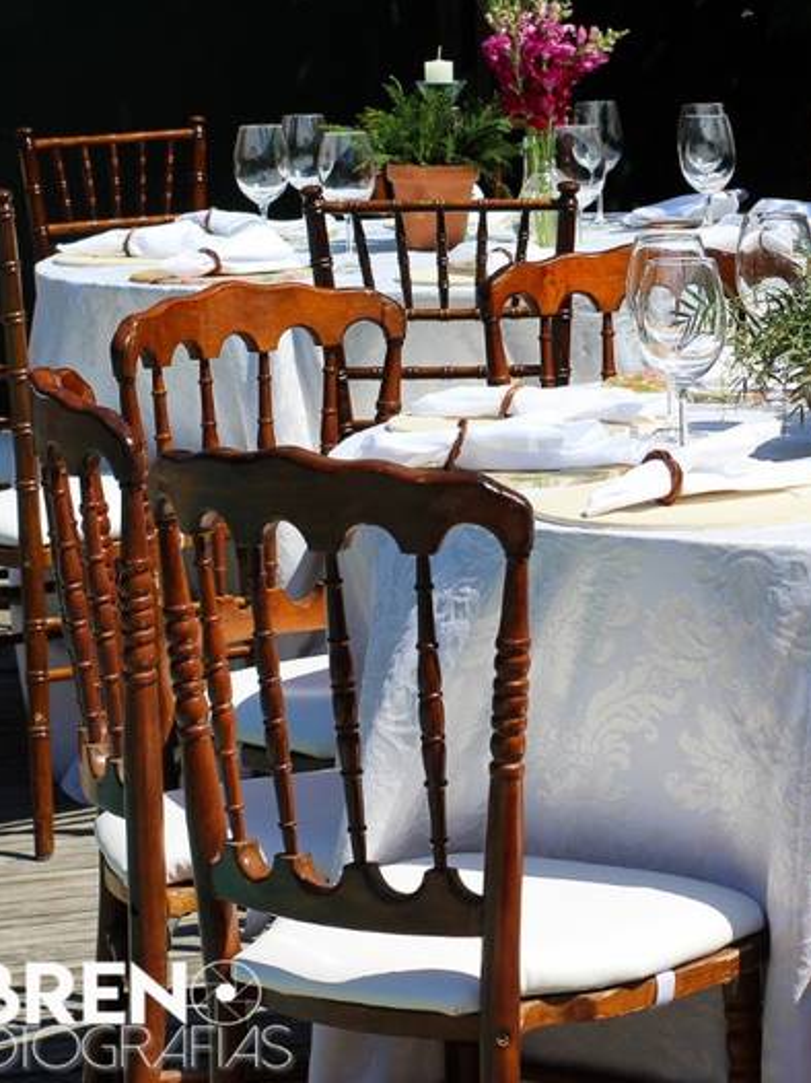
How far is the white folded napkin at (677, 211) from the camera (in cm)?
955.4
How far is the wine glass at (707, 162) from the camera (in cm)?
929.1
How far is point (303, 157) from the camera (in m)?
8.771
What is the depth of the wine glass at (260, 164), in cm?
877.7
